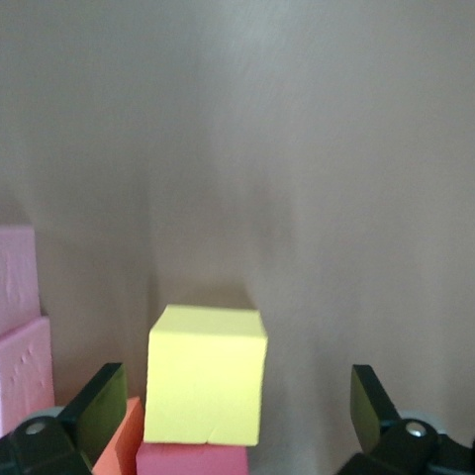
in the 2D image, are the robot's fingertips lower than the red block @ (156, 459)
Nope.
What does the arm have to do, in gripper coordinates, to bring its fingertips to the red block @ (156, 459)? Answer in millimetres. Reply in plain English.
Go 42 millimeters left, 49 millimeters down and 22 millimeters forward.
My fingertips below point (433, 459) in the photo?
Nope.
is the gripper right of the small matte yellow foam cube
yep
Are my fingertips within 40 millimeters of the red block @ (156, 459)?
nope
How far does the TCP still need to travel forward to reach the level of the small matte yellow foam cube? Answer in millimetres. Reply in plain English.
Roughly 24 millimeters ahead of the tips.
